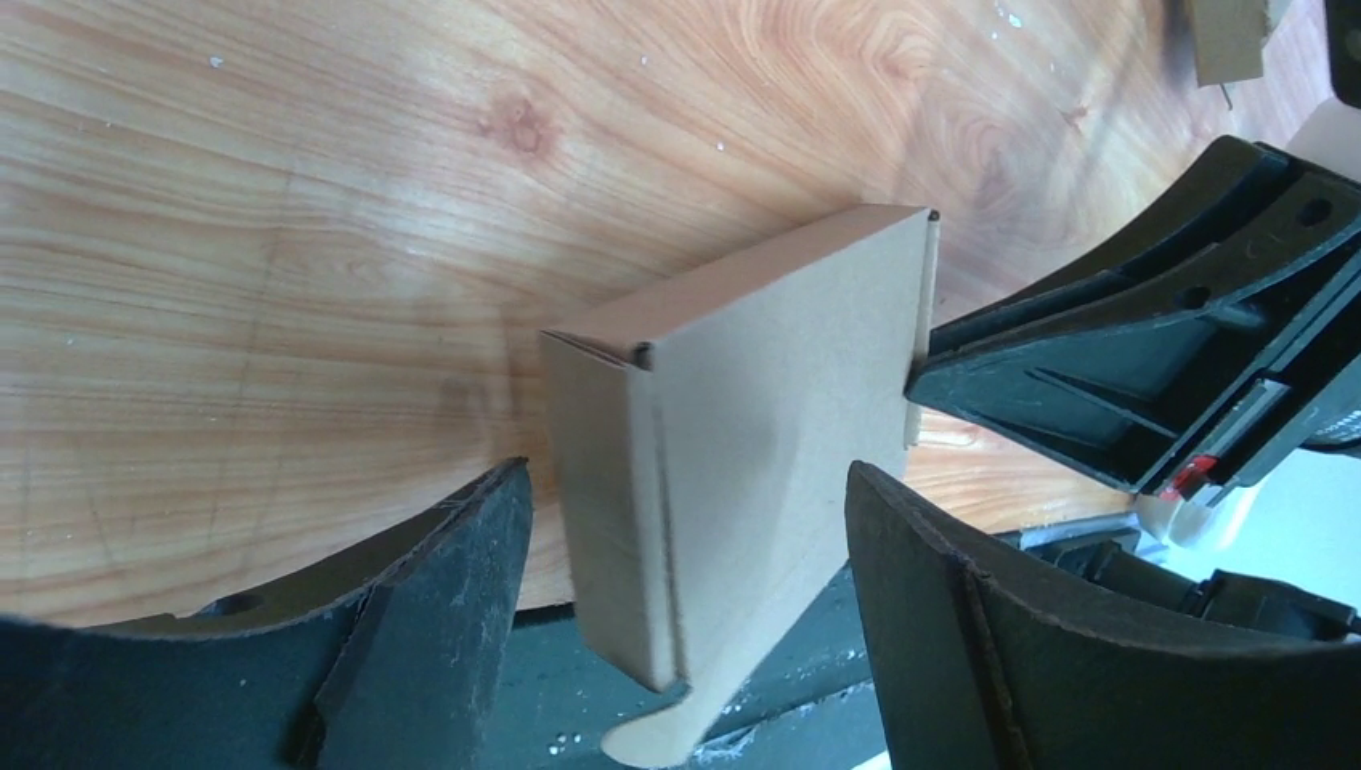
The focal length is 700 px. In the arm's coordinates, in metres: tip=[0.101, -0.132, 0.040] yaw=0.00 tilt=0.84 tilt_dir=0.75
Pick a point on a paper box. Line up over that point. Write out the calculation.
Paper box: at (729, 376)
Where the gripper would land: (686, 472)
Offset right in the picture ≈ 0.006 m
Offset up in the picture ≈ 0.023 m
Picture right, in the arm's axes = (cos(yaw), sin(yaw)) = (cos(0.00), sin(0.00)) = (1.000, 0.000)
Picture up, in the arm's axes = (-sin(yaw), cos(yaw)) = (0.000, 1.000)
Move = offset right × picture right + offset up × picture up = 0.006 × (1.000, 0.000) + 0.023 × (0.000, 1.000) = (0.006, 0.023) m
New position = tip + move = (0.101, -0.132) + (0.006, 0.023) = (0.107, -0.109) m
Length of the move = √(0.006² + 0.023²) = 0.024 m
Lined up before the move (within 0.02 m)? 0.024 ≥ 0.02, so no
